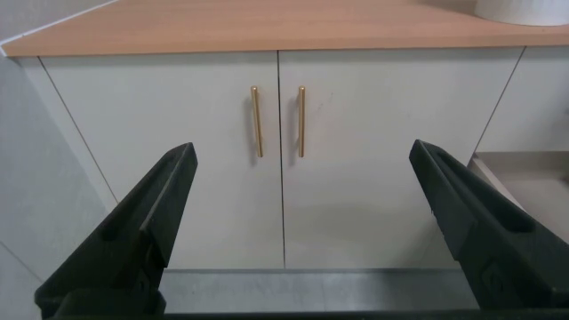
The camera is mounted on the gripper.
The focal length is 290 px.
(1) Estimate the distance between the camera and the spot at pixel (416, 21). Answer in a sentence.
Solution: The camera sees the spot at pixel (416, 21) at a depth of 0.526 m.
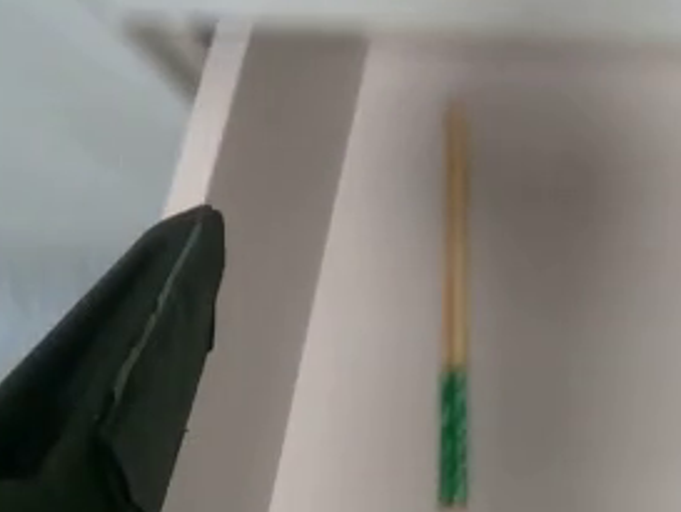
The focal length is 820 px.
(2) Estimate the distance between the camera and the spot at pixel (240, 450). Answer in a sentence.
Solution: The camera sees the spot at pixel (240, 450) at a depth of 0.421 m.
